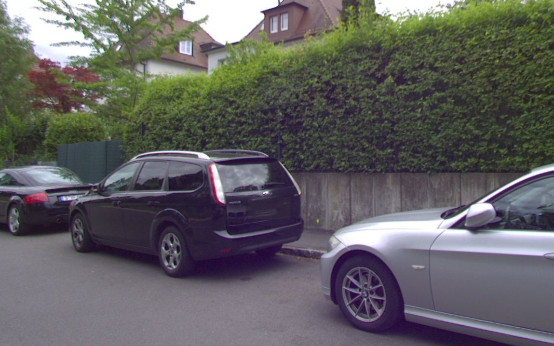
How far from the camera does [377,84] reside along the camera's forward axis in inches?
313

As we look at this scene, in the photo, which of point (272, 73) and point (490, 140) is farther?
point (272, 73)

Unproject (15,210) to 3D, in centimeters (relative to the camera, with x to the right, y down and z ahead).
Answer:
(-513, 71, 999)

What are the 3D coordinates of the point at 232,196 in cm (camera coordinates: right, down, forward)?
(-51, 26, 572)

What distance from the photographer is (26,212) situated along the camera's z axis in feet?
31.8

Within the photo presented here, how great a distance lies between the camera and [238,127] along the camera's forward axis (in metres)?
10.5

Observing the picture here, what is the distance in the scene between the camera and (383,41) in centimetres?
814

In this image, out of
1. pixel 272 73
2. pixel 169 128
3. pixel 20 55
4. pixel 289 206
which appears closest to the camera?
pixel 289 206

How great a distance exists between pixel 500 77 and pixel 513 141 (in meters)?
1.21

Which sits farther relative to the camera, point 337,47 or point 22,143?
point 22,143

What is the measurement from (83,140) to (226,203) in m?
14.2

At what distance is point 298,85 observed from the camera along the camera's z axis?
9284 mm

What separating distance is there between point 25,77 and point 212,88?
1865 centimetres

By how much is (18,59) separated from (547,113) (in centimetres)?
2593

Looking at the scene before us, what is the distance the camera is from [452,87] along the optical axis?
283 inches

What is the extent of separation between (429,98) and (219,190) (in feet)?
12.3

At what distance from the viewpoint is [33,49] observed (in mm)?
26373

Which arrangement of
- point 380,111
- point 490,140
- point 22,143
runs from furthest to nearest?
point 22,143 > point 380,111 > point 490,140

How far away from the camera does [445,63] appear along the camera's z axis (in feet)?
23.3

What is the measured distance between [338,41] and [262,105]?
2.03 metres

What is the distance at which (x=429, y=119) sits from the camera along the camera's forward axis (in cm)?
715

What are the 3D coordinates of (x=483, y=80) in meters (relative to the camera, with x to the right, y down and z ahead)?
(2.95, -1.28, 6.60)
